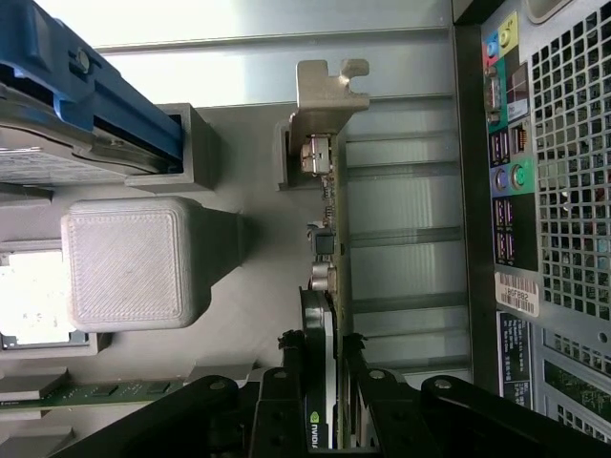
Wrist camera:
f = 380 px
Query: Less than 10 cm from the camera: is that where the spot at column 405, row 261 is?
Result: no
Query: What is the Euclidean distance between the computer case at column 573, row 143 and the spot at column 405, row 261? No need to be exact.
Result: Somewhere around 0.11 m.
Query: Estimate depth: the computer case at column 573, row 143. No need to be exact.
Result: Somewhere near 0.15 m.
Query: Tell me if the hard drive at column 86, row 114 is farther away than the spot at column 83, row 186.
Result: no
